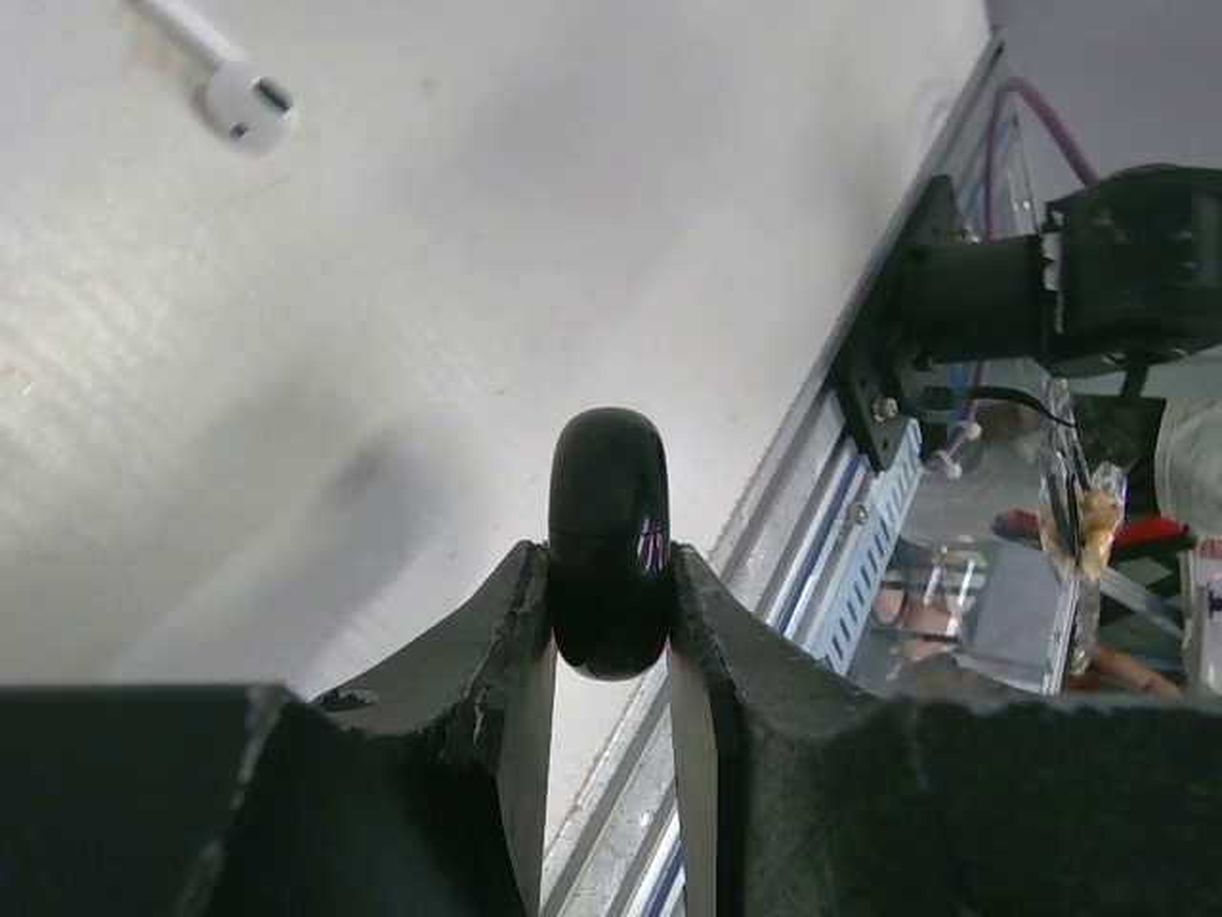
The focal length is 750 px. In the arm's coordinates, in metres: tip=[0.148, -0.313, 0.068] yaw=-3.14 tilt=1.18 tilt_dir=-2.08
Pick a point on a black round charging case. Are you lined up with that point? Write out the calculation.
Black round charging case: pixel (611, 543)
Spot straight below the gripper: (450, 547)
Error right in the image ≈ -0.024 m (as if seen from straight overhead; perspective puts the point's pixel right of the landing spot)
Error up in the image ≈ 0.004 m
Image right, in the arm's axes = (cos(yaw), sin(yaw)) = (cos(-3.14), sin(-3.14)) = (-1.000, -0.002)
Image up, in the arm's axes = (-sin(yaw), cos(yaw)) = (0.002, -1.000)
Move = error right * image right + error up * image up = -0.024 * (-1.000, -0.002) + 0.004 * (0.002, -1.000) = (0.024, -0.004) m
New position = tip + move = (0.148, -0.313) + (0.024, -0.004) = (0.172, -0.317) m
Length of the move = sqrt(0.024^2 + (-0.004)^2) = 0.024 m
Lined up (within 0.02 m)? 0.024 >= 0.02, so no
